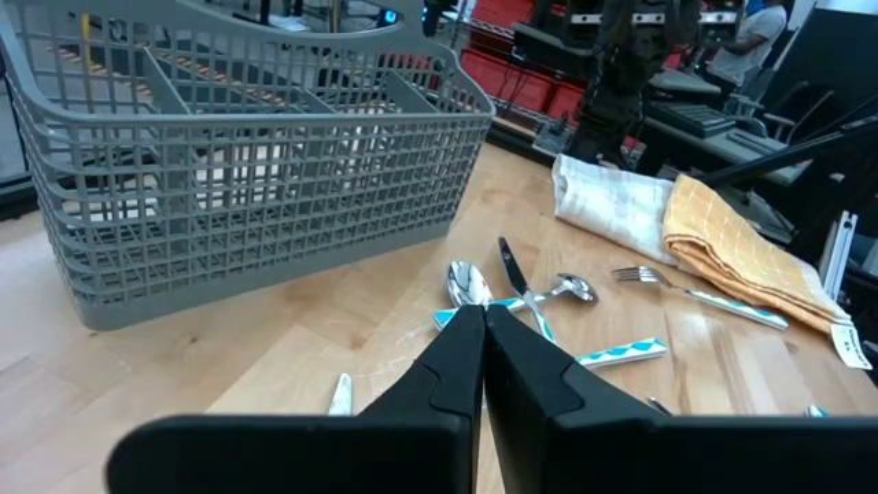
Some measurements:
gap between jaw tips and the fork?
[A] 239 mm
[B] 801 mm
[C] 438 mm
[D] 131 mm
C

